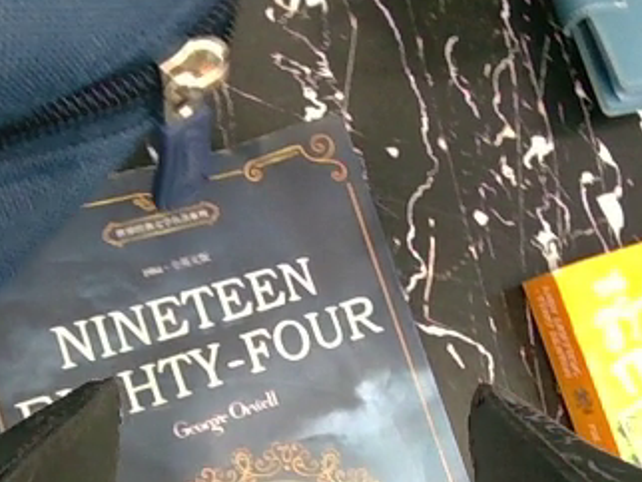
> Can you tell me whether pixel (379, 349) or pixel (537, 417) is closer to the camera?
pixel (537, 417)
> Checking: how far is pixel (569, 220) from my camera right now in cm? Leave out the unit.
36.5
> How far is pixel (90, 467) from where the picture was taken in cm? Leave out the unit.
12.9
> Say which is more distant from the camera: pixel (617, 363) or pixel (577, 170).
pixel (577, 170)
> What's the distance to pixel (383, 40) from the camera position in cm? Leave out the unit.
34.9
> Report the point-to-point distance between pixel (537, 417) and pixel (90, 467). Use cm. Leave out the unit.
7.5
